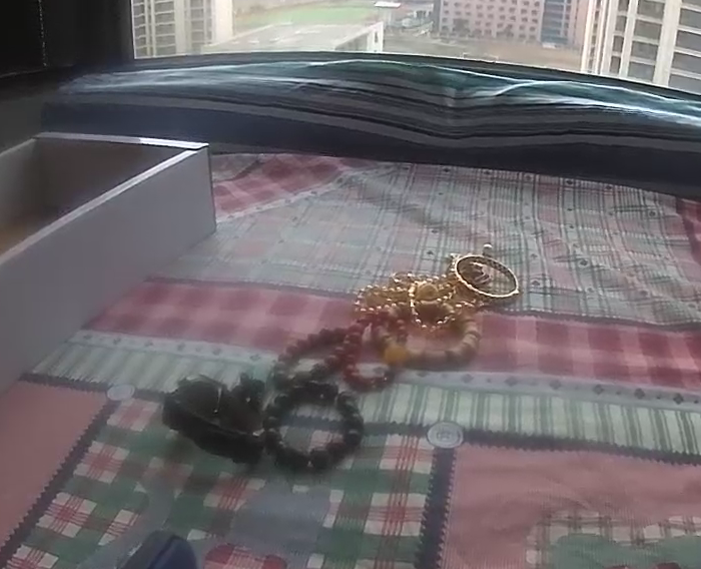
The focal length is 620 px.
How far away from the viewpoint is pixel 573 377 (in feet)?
1.41

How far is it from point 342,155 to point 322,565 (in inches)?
24.63

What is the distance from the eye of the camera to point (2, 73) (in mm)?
1092

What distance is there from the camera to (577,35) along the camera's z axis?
846mm

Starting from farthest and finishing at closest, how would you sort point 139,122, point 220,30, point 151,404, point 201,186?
1. point 220,30
2. point 139,122
3. point 201,186
4. point 151,404

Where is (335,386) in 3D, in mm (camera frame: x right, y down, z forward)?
(-11, 70, 426)

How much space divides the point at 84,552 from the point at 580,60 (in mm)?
896

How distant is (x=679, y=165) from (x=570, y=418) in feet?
1.65

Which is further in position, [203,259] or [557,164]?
[557,164]

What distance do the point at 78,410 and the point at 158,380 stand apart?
66mm

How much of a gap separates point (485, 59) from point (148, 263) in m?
0.60

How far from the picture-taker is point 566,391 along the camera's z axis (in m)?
0.42

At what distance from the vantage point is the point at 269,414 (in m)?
0.41

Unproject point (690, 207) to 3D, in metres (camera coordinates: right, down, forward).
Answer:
(0.423, -0.107, 0.690)

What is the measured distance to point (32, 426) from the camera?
40.2 cm

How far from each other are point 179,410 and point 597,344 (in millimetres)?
322

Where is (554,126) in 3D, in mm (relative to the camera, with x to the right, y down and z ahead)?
(257, -209, 750)

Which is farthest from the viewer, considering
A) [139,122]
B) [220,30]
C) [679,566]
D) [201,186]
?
[220,30]

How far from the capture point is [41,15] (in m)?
1.00

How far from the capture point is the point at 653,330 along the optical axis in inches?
19.00

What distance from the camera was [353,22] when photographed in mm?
925

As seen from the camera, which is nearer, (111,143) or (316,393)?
(316,393)
